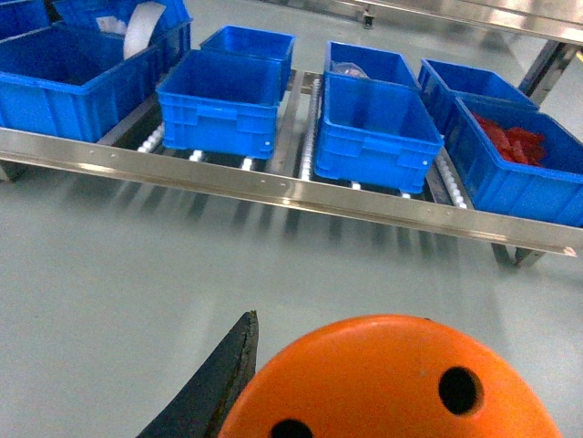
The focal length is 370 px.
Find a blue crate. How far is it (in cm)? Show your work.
Pixel: (379, 139)
Edges: (320, 123), (441, 145)
Apparent span = sqrt((441 - 320)^2 + (145 - 123)^2) = 123 px
True span: about 32.3 cm
Depth = focal length * true span / apparent span = 370 * 32.3 / 123 = 97.2 cm
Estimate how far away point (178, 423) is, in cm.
6.7
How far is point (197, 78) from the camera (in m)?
1.295
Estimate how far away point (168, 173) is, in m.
0.990
